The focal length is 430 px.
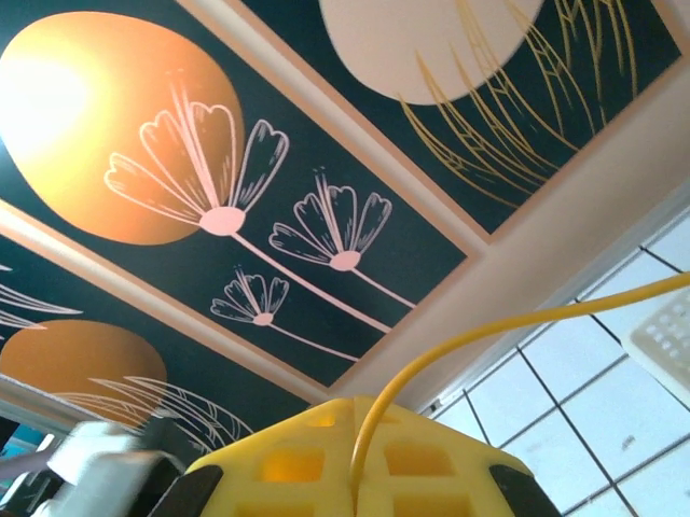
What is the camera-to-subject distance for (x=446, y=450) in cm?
6.8

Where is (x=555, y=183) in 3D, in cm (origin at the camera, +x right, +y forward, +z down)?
(28.4, 57.1, -10.7)

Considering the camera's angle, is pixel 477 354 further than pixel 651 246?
Yes

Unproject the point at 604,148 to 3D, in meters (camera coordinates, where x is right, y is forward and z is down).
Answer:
(0.340, 0.552, -0.151)

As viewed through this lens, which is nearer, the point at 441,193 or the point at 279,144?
the point at 279,144

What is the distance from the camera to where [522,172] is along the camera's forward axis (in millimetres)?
560

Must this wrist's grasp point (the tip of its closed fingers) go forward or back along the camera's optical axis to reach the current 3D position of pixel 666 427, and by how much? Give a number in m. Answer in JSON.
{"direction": "forward", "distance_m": 0.311}

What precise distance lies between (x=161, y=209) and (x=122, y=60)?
16.8 centimetres

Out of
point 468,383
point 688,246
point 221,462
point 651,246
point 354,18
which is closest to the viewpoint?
point 221,462

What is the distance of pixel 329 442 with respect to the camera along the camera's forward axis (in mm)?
71

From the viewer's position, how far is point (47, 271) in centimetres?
54.7

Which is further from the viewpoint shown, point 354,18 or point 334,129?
point 334,129

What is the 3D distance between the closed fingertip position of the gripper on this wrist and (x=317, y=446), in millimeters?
24

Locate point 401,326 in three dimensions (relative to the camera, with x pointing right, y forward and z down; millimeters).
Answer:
(87, 653, 98)

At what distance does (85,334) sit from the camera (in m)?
0.596

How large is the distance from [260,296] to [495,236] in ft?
1.123

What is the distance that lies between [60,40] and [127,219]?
0.652 ft

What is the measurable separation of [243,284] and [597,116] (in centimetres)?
51.3

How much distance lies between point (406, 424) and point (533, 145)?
553mm

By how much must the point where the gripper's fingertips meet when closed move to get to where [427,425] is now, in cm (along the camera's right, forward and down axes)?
(1.3, -1.8, -0.5)

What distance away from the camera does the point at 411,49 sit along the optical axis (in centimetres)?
47.5

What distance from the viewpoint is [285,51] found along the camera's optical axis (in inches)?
18.17

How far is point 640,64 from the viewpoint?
51.1 cm

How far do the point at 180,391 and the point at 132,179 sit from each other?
1.117ft

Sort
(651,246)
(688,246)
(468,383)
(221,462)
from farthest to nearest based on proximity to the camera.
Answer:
(468,383) → (651,246) → (688,246) → (221,462)

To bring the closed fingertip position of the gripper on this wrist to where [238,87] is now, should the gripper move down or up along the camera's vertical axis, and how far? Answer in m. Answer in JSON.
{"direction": "up", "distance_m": 0.230}

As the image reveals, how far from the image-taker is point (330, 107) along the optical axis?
0.495m
